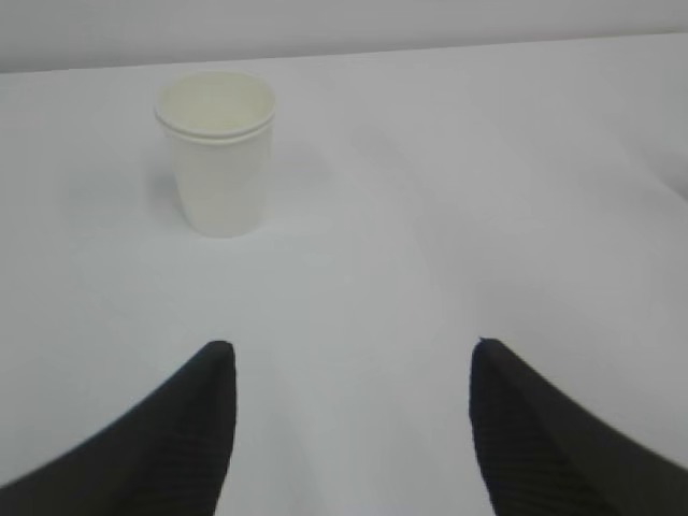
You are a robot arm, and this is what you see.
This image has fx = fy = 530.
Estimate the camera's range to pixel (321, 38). 57.2 centimeters
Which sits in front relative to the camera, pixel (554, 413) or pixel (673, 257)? pixel (554, 413)
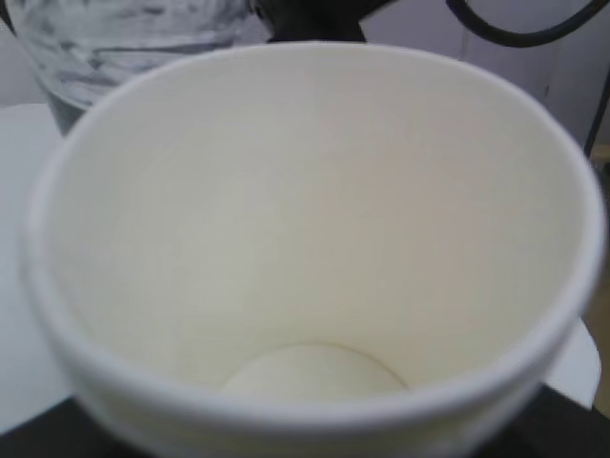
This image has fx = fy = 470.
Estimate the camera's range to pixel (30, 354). 25.9 centimeters
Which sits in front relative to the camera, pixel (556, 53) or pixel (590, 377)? pixel (590, 377)
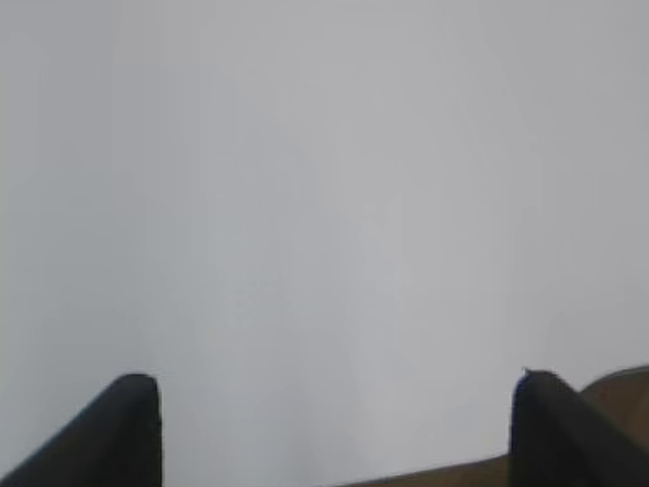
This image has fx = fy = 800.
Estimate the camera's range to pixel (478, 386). 32.4 centimeters
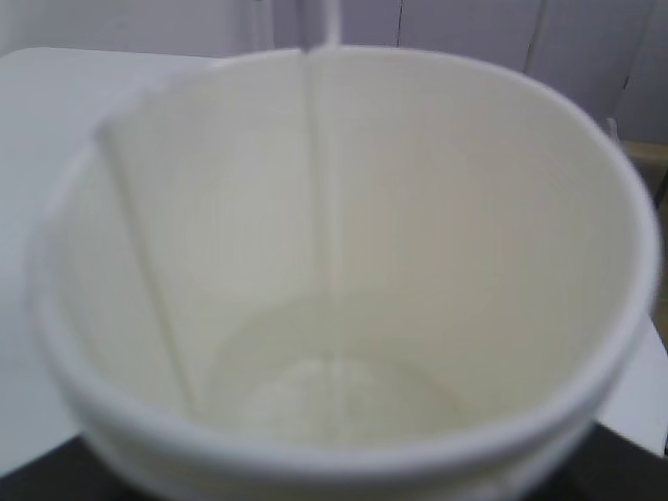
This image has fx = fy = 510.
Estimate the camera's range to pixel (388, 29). 146.6 centimeters
